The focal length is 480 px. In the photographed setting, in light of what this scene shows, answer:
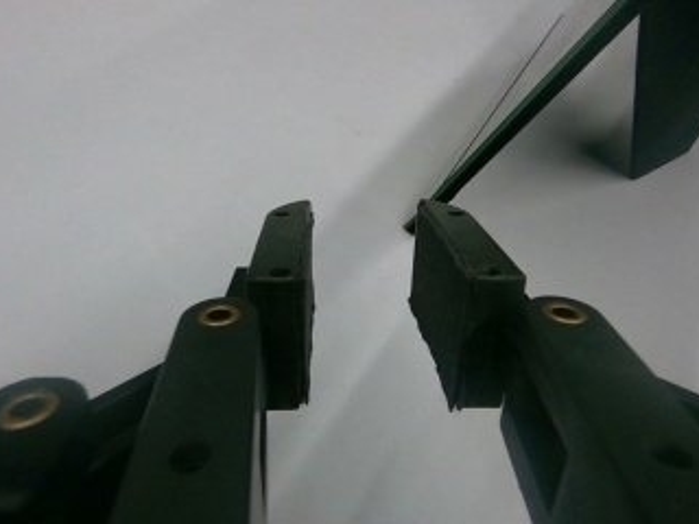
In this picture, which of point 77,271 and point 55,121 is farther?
point 55,121

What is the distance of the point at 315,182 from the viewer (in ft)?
0.637

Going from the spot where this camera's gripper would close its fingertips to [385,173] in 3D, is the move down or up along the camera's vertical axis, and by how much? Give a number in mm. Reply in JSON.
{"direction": "up", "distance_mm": 33}

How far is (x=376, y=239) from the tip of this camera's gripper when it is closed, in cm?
7.5

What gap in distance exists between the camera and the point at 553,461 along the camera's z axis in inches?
2.63

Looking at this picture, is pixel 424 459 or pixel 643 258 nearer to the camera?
pixel 424 459

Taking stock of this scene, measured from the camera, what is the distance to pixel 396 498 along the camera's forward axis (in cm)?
13.0

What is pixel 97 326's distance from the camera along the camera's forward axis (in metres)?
0.143

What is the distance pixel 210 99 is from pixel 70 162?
0.067 m

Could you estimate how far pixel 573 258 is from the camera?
0.193 metres

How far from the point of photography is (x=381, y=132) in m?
0.220

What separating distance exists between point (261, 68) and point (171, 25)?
58 mm

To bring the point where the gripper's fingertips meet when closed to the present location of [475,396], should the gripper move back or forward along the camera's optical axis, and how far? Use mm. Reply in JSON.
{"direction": "back", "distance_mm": 20}

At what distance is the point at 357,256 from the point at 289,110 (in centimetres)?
8.6

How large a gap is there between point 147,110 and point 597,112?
0.755ft

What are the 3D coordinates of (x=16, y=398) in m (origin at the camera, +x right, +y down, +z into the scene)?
(-0.043, 0.018, 0.059)

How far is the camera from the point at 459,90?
0.822ft

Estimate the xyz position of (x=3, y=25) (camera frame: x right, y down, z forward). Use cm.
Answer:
(-16.8, -11.5, 22.3)

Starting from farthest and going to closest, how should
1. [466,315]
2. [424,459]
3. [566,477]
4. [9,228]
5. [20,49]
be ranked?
[20,49] > [9,228] > [424,459] > [466,315] > [566,477]

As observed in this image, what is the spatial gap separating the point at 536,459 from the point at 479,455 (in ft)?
0.248

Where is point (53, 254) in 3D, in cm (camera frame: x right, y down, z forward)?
(-9.9, -0.3, 15.5)

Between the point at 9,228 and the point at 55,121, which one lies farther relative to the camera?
the point at 55,121

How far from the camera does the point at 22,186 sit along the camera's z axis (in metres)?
0.169

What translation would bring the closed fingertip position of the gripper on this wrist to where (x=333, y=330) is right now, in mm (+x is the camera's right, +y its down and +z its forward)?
(-7, 27, 48)

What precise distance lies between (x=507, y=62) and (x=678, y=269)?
149 mm

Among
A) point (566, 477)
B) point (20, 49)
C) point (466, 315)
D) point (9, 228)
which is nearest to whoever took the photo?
point (566, 477)

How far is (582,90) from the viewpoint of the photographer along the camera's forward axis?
27.2 centimetres
